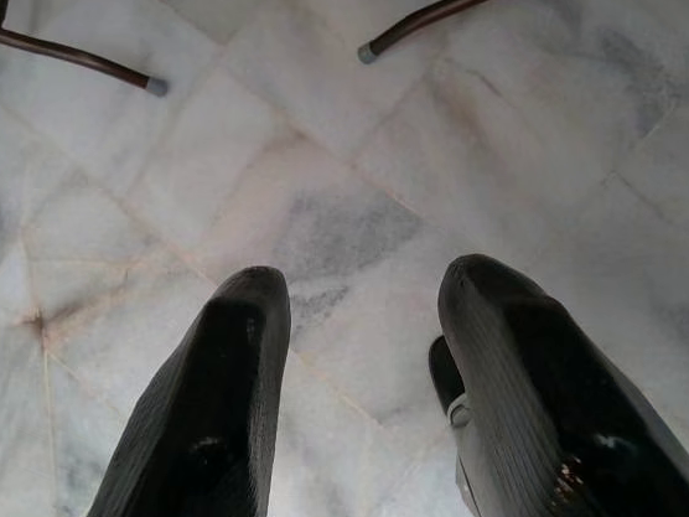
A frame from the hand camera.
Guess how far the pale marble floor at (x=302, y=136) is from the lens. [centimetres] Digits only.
74.3
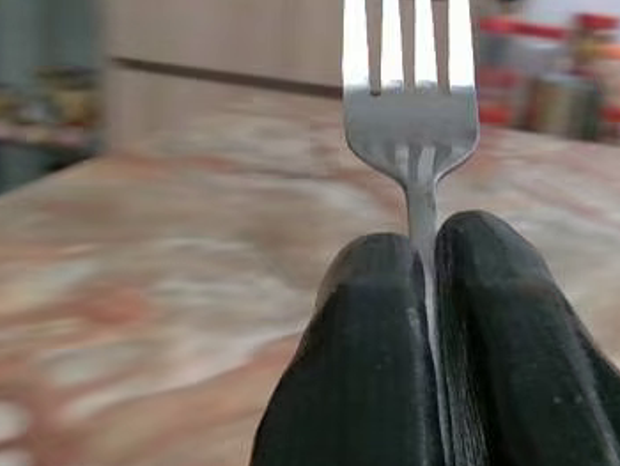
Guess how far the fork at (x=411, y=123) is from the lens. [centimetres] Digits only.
12.6
